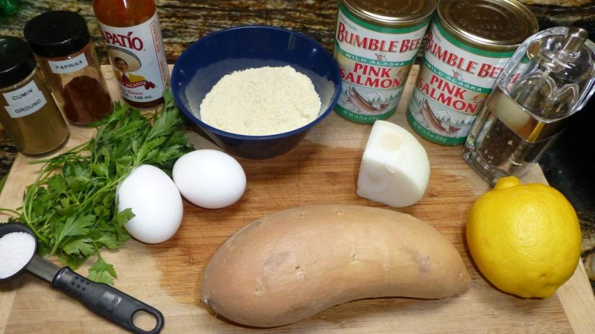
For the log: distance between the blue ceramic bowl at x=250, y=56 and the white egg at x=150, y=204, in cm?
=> Approximately 17.6 cm.
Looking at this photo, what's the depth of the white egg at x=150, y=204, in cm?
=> About 42.5 cm.
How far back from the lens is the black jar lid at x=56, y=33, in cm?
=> Maybe 44.9 cm.
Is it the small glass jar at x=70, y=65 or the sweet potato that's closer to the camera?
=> The sweet potato is in front.
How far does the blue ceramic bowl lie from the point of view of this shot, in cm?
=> About 53.7 cm.
